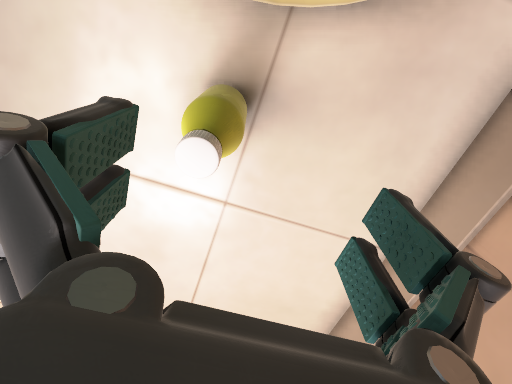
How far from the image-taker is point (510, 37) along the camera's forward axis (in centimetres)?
28.1

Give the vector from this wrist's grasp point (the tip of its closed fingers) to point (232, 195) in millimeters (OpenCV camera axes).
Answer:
(-30, 3, 240)

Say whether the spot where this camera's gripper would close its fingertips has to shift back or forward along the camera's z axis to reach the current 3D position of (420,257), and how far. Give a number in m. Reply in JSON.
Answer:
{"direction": "back", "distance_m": 0.034}

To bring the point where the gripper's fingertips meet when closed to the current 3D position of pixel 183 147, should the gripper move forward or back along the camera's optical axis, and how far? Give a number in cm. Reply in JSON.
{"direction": "forward", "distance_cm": 4.1}

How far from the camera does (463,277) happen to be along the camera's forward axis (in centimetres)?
7.6

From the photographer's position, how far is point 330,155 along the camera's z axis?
342mm

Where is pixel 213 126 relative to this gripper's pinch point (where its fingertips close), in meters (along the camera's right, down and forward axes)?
(-0.029, -0.050, 0.067)

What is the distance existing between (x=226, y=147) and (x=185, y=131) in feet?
0.11

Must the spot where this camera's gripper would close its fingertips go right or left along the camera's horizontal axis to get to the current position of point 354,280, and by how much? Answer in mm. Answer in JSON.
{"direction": "right", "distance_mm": 48}

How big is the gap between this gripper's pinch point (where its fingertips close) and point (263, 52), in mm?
219

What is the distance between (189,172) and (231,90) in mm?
136

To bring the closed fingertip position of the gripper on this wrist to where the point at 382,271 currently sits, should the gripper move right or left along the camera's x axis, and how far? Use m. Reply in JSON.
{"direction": "right", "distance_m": 0.058}

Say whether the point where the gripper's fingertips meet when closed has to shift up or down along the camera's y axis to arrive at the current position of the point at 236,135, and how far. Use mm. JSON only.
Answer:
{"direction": "up", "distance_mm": 49}

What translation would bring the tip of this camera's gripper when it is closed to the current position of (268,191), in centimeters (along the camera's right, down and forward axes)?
(1.9, -0.3, 23.7)

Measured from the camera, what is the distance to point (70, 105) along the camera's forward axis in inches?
12.33

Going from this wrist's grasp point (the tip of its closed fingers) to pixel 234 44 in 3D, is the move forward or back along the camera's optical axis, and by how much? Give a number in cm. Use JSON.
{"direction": "forward", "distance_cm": 15.5}

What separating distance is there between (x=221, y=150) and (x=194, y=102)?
0.217 ft

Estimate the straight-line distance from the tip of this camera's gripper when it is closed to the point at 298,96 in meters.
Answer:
0.22

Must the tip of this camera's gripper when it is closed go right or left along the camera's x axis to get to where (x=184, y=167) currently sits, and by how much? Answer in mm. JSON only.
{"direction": "left", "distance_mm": 45}

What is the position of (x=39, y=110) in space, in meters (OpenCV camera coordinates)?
(-0.254, -0.096, 0.316)
